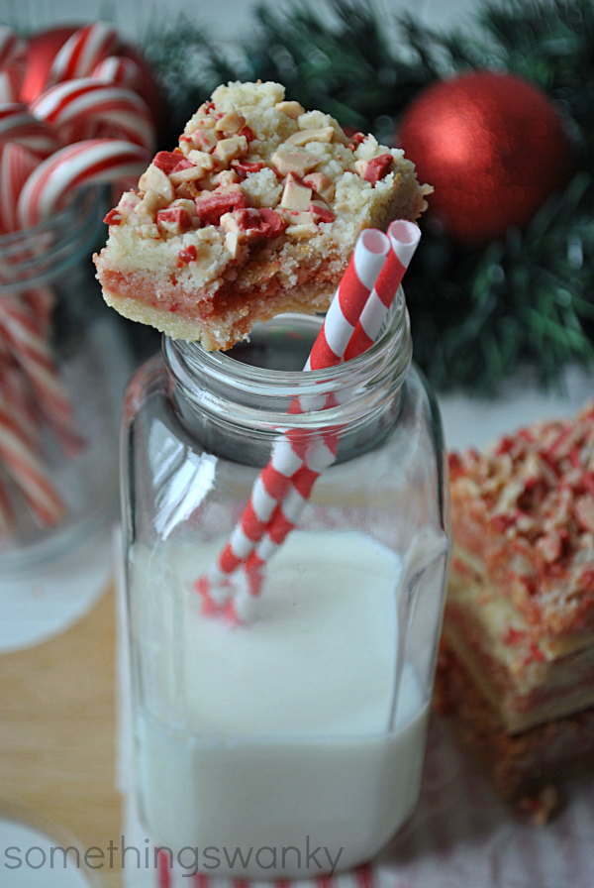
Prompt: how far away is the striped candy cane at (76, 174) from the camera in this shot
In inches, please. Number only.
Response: 15.8

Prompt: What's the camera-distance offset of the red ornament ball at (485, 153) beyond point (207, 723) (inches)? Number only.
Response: 3.4

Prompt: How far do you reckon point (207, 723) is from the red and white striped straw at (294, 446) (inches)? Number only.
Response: 3.2

